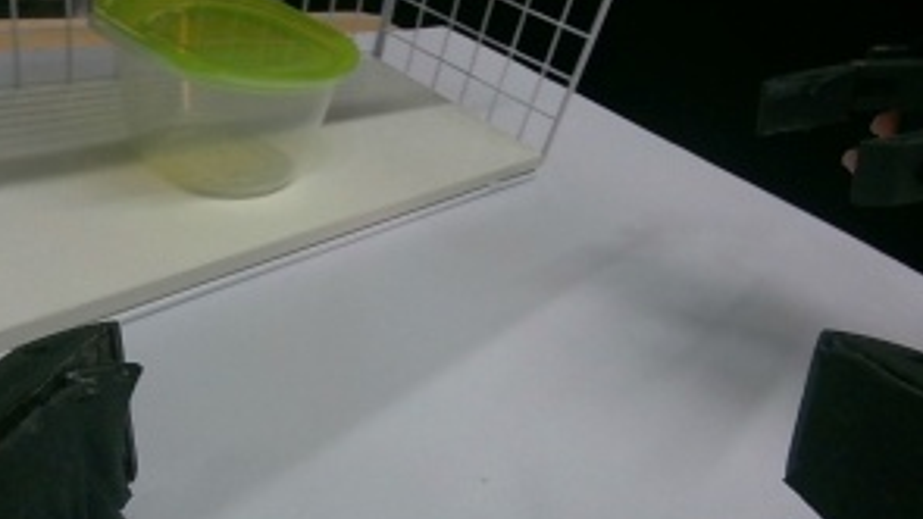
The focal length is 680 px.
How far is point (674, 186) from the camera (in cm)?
49.9
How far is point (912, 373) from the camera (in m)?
0.08
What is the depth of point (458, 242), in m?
0.35
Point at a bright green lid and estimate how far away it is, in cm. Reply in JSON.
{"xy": [233, 39], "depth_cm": 30.4}
